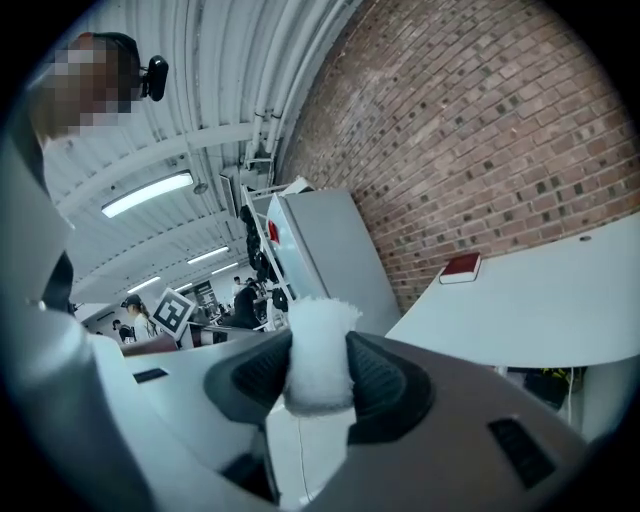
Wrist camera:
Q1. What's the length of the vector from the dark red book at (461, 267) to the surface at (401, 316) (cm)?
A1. 66.2 cm.

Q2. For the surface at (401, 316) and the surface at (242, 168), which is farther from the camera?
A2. The surface at (242, 168).

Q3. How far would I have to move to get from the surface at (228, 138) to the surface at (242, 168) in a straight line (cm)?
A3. 53.1 cm.

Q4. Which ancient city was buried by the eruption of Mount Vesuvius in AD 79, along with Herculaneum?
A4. Pompeii was buried by the eruption of Mount Vesuvius in AD 79.

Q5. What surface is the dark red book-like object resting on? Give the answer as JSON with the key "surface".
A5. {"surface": "white tabletop"}

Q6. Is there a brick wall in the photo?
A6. Yes, there is.

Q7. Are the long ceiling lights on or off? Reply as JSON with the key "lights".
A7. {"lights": "on"}

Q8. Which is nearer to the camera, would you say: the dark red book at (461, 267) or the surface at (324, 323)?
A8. The surface at (324, 323).

